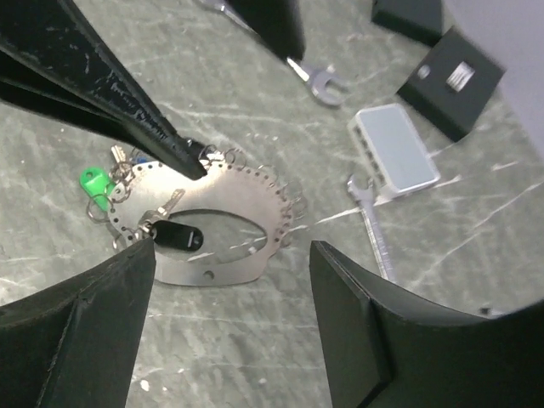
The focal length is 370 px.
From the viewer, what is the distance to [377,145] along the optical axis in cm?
41.4

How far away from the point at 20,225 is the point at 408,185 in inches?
14.72

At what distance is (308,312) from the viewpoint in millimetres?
342

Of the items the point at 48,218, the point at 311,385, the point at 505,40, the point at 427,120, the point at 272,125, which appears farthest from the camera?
the point at 505,40

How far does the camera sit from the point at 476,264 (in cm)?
42.7

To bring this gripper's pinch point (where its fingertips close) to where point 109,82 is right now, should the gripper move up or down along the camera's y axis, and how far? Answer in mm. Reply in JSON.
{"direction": "up", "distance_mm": 51}

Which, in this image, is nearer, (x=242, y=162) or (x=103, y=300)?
(x=103, y=300)

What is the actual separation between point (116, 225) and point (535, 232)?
489 millimetres

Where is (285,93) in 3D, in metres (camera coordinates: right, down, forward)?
(0.014, -0.128, 0.426)

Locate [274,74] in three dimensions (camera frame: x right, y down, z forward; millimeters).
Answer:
(2, -152, 431)

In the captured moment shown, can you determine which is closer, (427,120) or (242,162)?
(242,162)

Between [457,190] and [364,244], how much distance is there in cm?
15.8

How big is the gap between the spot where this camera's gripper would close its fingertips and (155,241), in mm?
185

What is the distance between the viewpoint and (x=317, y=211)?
38.4 cm

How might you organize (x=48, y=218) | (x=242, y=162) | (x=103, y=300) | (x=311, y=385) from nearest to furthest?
(x=103, y=300) < (x=48, y=218) < (x=311, y=385) < (x=242, y=162)

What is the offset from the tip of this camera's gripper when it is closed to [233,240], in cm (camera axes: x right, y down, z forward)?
(-2.1, 1.6, 19.4)

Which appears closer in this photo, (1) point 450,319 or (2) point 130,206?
(1) point 450,319

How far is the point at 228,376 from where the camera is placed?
299 mm

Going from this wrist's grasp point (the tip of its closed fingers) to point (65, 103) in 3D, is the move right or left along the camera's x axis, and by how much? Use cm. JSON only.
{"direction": "left", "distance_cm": 5.1}

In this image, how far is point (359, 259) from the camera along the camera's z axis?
0.379m

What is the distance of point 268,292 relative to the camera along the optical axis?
0.336m

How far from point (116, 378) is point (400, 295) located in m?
0.081

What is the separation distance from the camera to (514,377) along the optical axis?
4.3 cm

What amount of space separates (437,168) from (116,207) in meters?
0.371

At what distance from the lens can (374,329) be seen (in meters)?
0.077

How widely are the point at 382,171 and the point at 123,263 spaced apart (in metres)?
0.341

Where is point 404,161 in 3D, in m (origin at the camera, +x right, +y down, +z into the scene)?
(0.145, -0.047, 0.417)
